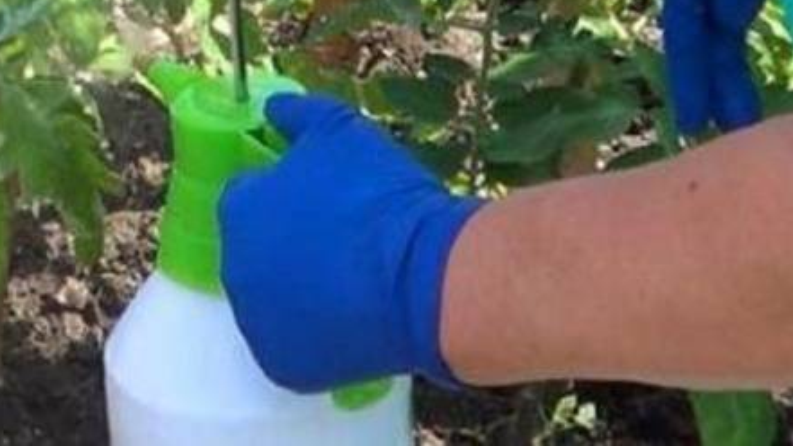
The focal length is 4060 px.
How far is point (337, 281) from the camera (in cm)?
161.5
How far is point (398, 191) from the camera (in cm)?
163.8
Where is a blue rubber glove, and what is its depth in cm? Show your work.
Location: (337, 250)
Endpoints: (319, 99), (355, 380)
Size in pixels = sqrt((355 - 319)**2 + (380 - 99)**2) = 283 px
Real size ~ 11.3 cm
Distance from the camera = focal length * real size / size in pixels = 4060 * 11.3 / 283 = 162.1 cm
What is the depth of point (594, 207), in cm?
153.1
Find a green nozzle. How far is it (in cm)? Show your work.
Location: (209, 173)
Endpoints: (180, 65), (338, 407)
Size in pixels = sqrt((338 - 180)**2 + (407 - 65)**2) = 377 px
Real size ~ 15.7 cm
Distance from the camera = focal length * real size / size in pixels = 4060 * 15.7 / 377 = 169.1 cm
